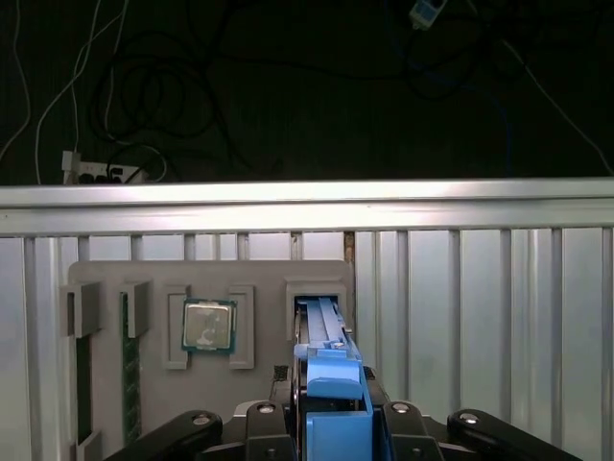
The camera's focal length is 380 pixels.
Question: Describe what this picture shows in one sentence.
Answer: A gripper with blue parts reaches over a grey holder with a square processor chip and green boards on a ridged metal surface, with cables lying on the dark floor beyond.

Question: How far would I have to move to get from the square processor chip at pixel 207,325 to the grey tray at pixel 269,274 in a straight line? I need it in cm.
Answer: approximately 5.5 cm

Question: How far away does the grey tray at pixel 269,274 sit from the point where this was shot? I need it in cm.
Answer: approximately 27.6 cm

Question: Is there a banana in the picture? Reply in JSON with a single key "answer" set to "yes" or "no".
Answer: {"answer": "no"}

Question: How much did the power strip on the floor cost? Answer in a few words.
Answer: Can't tell from the photo.

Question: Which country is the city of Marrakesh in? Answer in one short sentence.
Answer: Marrakesh is in Morocco.

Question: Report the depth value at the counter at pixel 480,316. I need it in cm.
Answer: approximately 28.8 cm

